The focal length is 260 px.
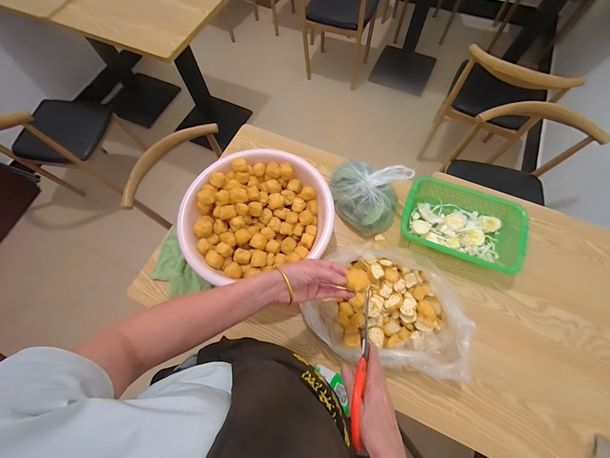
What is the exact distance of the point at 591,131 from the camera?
0.82 metres

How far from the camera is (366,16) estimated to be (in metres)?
1.63

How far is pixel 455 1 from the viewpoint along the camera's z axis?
5.178ft

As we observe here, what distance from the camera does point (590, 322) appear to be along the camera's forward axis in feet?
1.87

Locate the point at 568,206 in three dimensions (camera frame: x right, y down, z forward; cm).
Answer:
(108.3, -9.1, 105.4)

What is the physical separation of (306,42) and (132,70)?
3.979 feet

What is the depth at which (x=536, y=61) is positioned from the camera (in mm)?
1744

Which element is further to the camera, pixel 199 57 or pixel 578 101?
pixel 199 57

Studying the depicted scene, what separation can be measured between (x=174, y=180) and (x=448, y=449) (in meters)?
1.68

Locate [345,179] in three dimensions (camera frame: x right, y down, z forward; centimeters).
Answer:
(10.9, -13.6, 69.9)

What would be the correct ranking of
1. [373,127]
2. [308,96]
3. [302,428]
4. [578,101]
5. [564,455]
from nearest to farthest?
[302,428], [564,455], [578,101], [308,96], [373,127]

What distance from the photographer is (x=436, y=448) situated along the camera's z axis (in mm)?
1109

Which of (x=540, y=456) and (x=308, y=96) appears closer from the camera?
(x=540, y=456)

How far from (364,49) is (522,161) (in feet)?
3.92

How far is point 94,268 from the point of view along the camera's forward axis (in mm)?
1175

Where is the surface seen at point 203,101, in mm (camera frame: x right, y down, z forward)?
(-610, -763, 1536)

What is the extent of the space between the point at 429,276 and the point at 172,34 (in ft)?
3.79

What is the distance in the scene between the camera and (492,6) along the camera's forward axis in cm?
185.5

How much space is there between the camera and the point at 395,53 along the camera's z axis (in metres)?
1.75

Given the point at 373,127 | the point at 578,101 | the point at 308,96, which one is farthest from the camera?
the point at 373,127

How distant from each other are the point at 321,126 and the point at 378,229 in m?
1.38

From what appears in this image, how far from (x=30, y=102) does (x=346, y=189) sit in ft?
6.93

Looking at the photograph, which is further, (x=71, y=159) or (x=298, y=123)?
(x=298, y=123)
